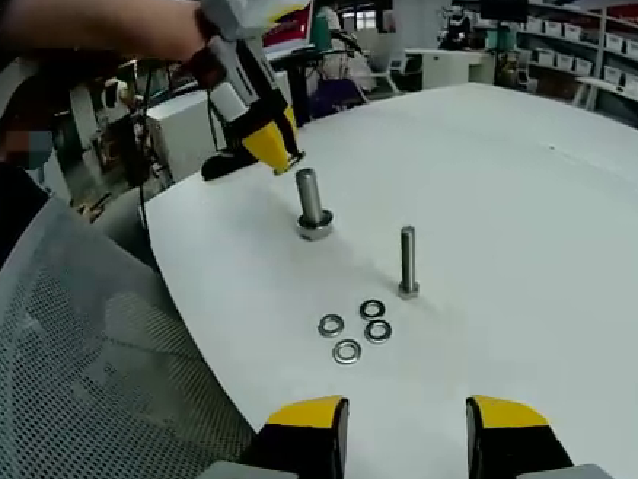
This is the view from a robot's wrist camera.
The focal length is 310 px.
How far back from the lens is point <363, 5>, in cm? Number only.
414.7
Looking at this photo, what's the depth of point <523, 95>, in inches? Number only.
31.4
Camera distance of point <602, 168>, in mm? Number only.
342
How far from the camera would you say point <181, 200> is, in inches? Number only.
18.9
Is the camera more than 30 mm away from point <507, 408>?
Yes
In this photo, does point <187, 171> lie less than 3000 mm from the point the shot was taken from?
Yes
